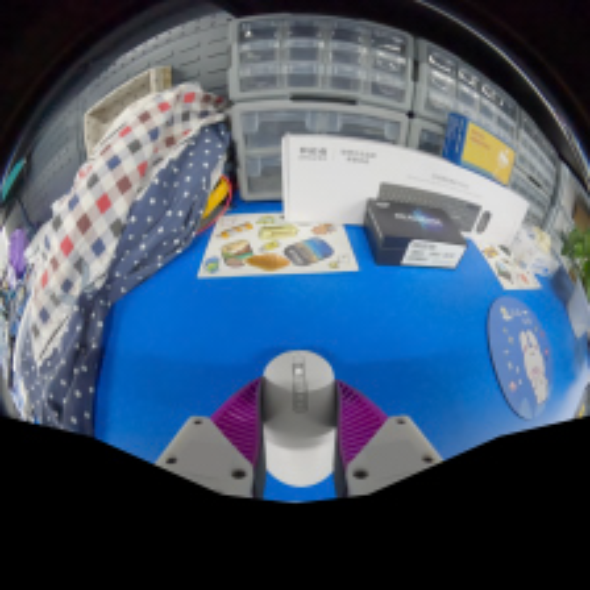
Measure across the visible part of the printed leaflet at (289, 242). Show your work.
True size ≈ 21.0 cm
Edge pixels: (208, 246), (350, 240)
Size in pixels = √((350 − 208)² + (246 − 240)²) = 142 px
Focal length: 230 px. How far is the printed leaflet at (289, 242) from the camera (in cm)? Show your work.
Depth = focal length × true size ÷ size in pixels = 230 × 21.0 ÷ 142 = 34.0 cm
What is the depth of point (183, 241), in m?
0.295
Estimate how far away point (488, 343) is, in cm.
21.2
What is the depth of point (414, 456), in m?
0.063
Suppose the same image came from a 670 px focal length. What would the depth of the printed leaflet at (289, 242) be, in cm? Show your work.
Depth = focal length × true size ÷ size in pixels = 670 × 21.0 ÷ 142 = 99.1 cm
